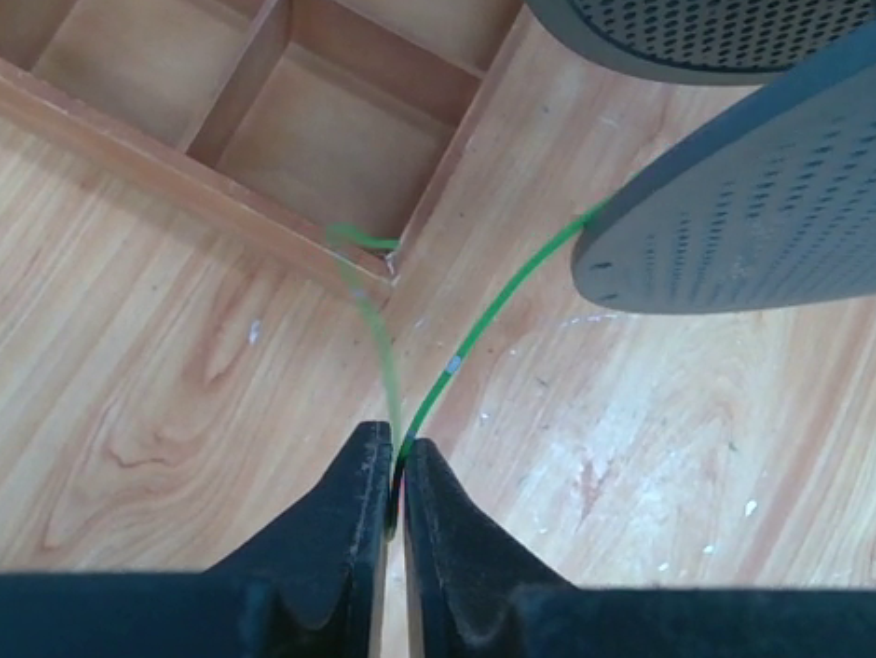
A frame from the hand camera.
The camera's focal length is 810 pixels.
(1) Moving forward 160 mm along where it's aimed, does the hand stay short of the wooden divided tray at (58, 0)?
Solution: yes
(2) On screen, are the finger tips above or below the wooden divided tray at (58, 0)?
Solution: below
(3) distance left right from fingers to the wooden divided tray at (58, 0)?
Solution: 13.9 cm left
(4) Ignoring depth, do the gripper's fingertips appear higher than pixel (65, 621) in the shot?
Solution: yes
